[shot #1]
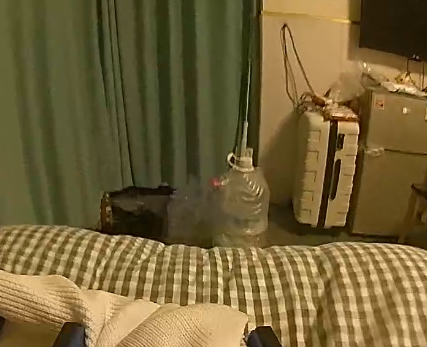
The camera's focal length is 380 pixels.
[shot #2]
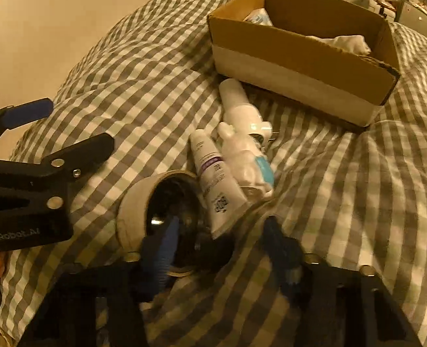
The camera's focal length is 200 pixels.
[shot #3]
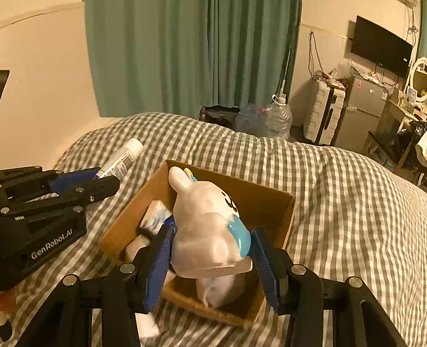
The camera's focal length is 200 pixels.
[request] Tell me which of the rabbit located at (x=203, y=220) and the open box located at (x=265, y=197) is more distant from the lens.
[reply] The open box
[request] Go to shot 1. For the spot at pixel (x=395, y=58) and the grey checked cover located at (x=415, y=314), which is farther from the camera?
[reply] The spot at pixel (x=395, y=58)
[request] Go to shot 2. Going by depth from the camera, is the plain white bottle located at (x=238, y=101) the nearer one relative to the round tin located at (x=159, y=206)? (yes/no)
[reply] No
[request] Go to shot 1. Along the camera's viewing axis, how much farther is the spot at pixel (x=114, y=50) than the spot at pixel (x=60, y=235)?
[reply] Roughly 5.3 ft
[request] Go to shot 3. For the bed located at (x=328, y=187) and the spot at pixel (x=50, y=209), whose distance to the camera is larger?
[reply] The bed located at (x=328, y=187)
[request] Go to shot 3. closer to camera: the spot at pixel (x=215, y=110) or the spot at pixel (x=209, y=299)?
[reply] The spot at pixel (x=209, y=299)
